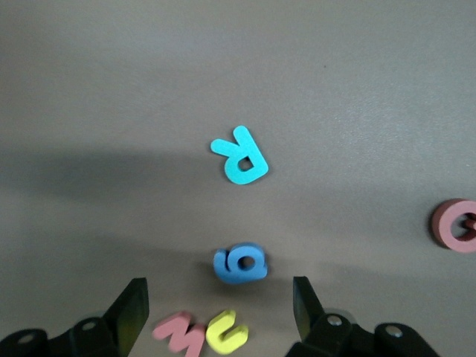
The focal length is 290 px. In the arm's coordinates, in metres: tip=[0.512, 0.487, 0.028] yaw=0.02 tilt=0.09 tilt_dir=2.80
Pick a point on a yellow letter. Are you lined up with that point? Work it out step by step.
Yellow letter: pixel (226, 332)
Going straight down, the gripper lands at: (225, 268)
Offset right in the picture ~ -0.002 m
Offset up in the picture ~ -0.048 m
Picture right, in the arm's axes = (cos(yaw), sin(yaw)) = (cos(0.02), sin(0.02)) = (1.000, 0.020)
Picture up, in the arm's axes = (-sin(yaw), cos(yaw)) = (-0.020, 1.000)
Move = offset right * picture right + offset up * picture up = -0.002 * (1.000, 0.020) + (-0.048) * (-0.020, 1.000) = (-0.001, -0.048) m
Goal = tip + move = (0.512, 0.487) + (-0.001, -0.048) = (0.511, 0.439) m
Length of the move = sqrt((-0.001)**2 + (-0.048)**2) = 0.048 m
Lined up (within 0.02 m)? 0.048 >= 0.02, so no
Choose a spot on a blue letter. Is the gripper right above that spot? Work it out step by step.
Blue letter: pixel (239, 263)
Going straight down, the gripper lands at: (225, 268)
Offset right in the picture ~ 0.008 m
Offset up in the picture ~ 0.002 m
Picture right, in the arm's axes = (cos(yaw), sin(yaw)) = (cos(0.02), sin(0.02)) = (1.000, 0.020)
Picture up, in the arm's axes = (-sin(yaw), cos(yaw)) = (-0.020, 1.000)
Move = offset right * picture right + offset up * picture up = 0.008 * (1.000, 0.020) + 0.002 * (-0.020, 1.000) = (0.008, 0.002) m
Goal = tip + move = (0.512, 0.487) + (0.008, 0.002) = (0.520, 0.489) m
Length of the move = sqrt(0.008**2 + 0.002**2) = 0.008 m
Lined up (within 0.02 m)? 0.008 < 0.02, so yes
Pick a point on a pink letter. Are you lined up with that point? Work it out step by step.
Pink letter: pixel (181, 335)
Going straight down, the gripper lands at: (225, 268)
Offset right in the picture ~ -0.032 m
Offset up in the picture ~ -0.046 m
Picture right, in the arm's axes = (cos(yaw), sin(yaw)) = (cos(0.02), sin(0.02)) = (1.000, 0.020)
Picture up, in the arm's axes = (-sin(yaw), cos(yaw)) = (-0.020, 1.000)
Move = offset right * picture right + offset up * picture up = -0.032 * (1.000, 0.020) + (-0.046) * (-0.020, 1.000) = (-0.031, -0.047) m
Goal = tip + move = (0.512, 0.487) + (-0.031, -0.047) = (0.481, 0.440) m
Length of the move = sqrt((-0.031)**2 + (-0.047)**2) = 0.056 m
Lined up (within 0.02 m)? 0.056 >= 0.02, so no
